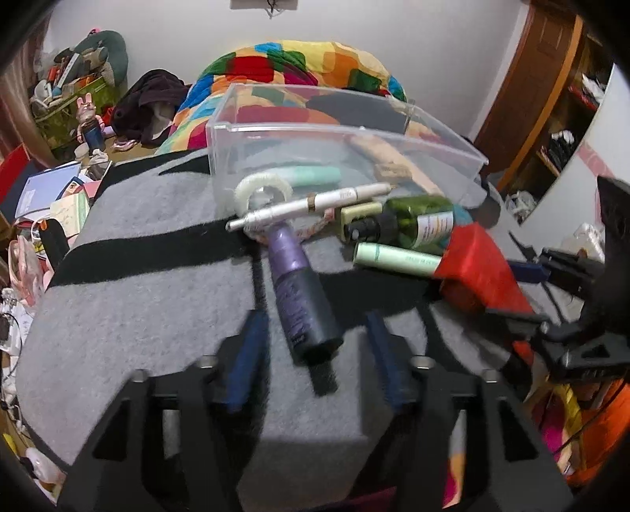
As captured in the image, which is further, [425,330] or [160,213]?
[160,213]

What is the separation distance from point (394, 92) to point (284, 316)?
106.3 cm

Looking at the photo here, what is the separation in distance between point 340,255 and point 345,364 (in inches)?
3.10

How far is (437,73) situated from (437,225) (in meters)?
2.142

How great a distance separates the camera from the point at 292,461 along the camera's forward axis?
8.4cm

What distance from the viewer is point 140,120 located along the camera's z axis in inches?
24.13

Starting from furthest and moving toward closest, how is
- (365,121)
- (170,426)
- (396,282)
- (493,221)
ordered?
(365,121) > (493,221) > (396,282) > (170,426)

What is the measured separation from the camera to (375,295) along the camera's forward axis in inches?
6.09

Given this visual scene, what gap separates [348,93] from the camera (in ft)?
0.855

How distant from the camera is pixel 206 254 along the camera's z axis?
0.156 metres

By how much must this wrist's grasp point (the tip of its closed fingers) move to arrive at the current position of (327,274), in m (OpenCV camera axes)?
(0.008, -0.021, 0.030)

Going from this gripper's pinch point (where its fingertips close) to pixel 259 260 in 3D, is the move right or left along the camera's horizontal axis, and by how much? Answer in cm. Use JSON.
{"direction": "left", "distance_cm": 3.7}

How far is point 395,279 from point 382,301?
0.022m

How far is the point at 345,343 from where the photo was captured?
130 millimetres

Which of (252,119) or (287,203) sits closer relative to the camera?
(287,203)

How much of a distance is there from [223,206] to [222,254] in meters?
0.045

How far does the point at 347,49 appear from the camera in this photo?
0.662m

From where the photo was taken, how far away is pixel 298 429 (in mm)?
95

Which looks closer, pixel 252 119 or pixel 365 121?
pixel 252 119

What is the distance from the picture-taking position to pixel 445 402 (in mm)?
55

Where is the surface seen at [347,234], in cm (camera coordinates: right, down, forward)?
(2.2, -1.3, 16.1)

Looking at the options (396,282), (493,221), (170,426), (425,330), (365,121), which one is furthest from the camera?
(365,121)

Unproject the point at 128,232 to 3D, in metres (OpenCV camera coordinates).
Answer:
(-0.152, -0.018, 0.154)

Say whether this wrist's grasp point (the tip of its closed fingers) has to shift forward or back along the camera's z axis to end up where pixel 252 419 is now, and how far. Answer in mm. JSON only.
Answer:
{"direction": "back", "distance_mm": 35}

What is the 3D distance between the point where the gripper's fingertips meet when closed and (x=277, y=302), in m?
0.022

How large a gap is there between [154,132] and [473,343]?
1.017 meters

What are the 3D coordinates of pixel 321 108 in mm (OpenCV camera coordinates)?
(8, -187, 272)
